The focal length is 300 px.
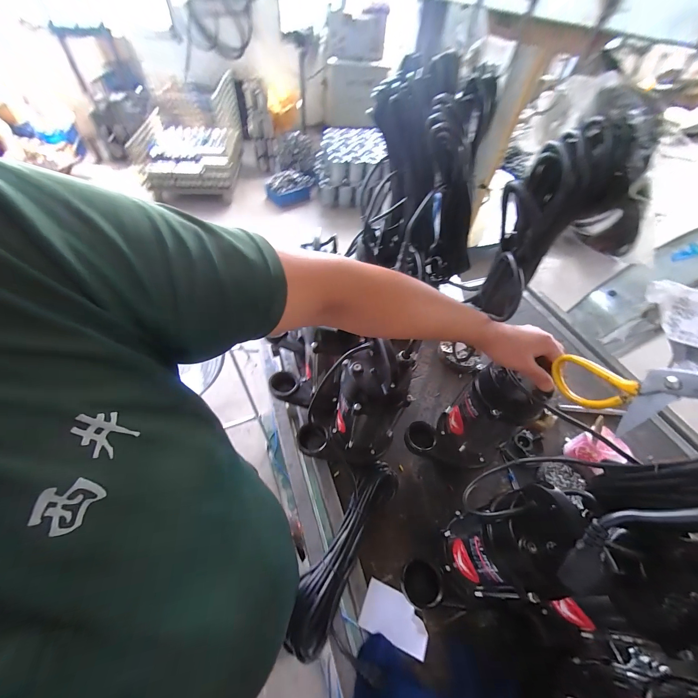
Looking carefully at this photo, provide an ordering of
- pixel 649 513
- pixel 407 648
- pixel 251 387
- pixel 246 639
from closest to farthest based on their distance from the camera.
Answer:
pixel 649 513, pixel 246 639, pixel 407 648, pixel 251 387

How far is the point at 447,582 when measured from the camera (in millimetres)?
543

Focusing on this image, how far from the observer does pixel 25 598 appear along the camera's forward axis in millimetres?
147

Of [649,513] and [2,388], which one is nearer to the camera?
[2,388]

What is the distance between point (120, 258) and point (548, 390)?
0.535 m

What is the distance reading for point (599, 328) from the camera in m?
1.179

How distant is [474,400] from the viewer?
61.0 cm

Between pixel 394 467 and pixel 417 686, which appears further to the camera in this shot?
pixel 394 467

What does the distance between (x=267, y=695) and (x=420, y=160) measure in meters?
1.750

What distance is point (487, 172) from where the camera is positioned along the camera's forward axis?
0.777m

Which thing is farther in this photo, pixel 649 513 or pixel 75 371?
pixel 649 513

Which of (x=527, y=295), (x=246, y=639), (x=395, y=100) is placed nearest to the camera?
(x=246, y=639)

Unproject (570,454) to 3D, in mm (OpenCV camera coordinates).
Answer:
(560, 266, 750)

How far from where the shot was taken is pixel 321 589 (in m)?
0.540

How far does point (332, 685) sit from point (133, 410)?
1433mm

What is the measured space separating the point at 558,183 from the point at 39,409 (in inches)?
18.43

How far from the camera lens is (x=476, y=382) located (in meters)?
0.571

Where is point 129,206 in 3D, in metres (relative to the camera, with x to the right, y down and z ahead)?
(-0.149, -0.097, 0.202)

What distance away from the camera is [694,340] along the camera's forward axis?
0.274 m

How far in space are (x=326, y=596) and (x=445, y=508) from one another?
0.307 meters

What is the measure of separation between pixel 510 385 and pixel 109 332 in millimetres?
533

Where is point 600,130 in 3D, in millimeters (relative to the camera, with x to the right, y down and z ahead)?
(239, -207, 282)

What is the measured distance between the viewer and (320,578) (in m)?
0.553
